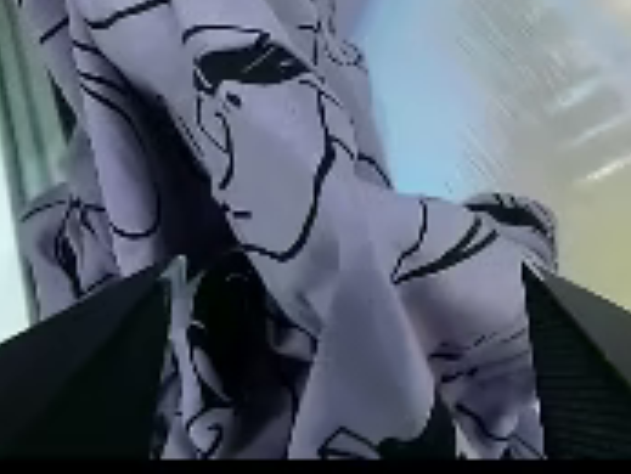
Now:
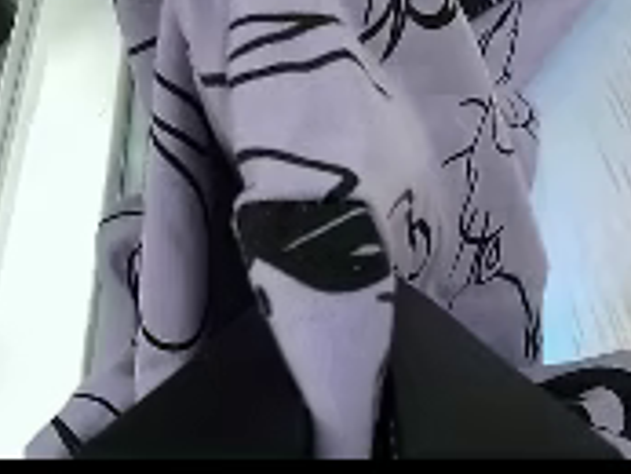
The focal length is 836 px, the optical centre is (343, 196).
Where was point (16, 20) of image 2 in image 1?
out of view
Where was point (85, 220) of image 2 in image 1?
[0, 233]
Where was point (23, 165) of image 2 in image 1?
out of view
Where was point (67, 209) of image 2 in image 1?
out of view
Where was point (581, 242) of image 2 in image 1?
[422, 142]
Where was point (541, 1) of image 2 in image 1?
out of view
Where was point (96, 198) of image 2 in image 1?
[4, 213]
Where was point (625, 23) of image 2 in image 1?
out of view
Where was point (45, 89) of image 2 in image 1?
out of view
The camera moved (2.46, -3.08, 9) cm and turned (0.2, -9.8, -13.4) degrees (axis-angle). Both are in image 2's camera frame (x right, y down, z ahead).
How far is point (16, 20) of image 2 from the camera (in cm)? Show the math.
Match in image 1: out of view, so can't triangulate
Depth by eye ≈ 66.4 cm
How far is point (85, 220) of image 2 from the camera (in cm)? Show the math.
Match in image 1: (0, 233)
Lens distortion: small
Without the rotation = (0, 233) rotated by (-0.2, 9.8, 13.4) degrees = (157, 174)
Parallax in x = 157 - 85 = 72 px
Pixels from centre = 157 - 343 = -186 px
Depth = (focal length * move right - pixels from centre * move ahead) / parallax = (836 * 2.46 - (-186) * 9) / 72 = (2056.56 - (-1674)) / 72 = 3730.56 / 72 = 51.8 cm
